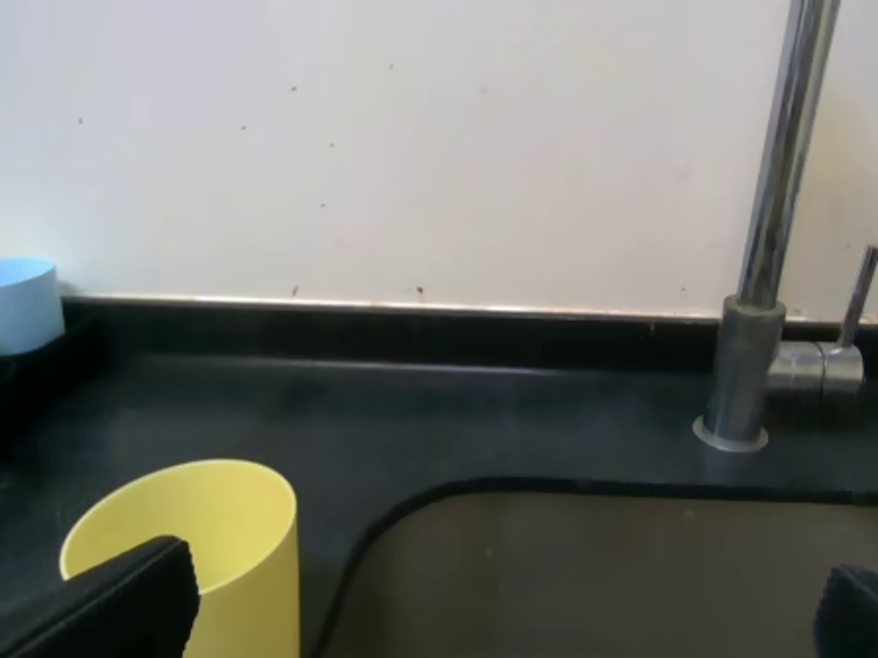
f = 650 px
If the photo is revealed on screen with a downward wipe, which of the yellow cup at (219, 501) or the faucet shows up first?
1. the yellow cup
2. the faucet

2. the faucet

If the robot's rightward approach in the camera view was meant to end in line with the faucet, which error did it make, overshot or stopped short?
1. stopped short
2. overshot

1. stopped short

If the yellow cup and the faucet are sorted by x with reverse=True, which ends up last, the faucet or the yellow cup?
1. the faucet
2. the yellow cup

2. the yellow cup

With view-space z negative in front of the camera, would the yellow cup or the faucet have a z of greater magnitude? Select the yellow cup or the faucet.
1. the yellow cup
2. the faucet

2. the faucet

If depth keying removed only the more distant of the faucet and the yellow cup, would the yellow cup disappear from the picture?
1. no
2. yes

1. no

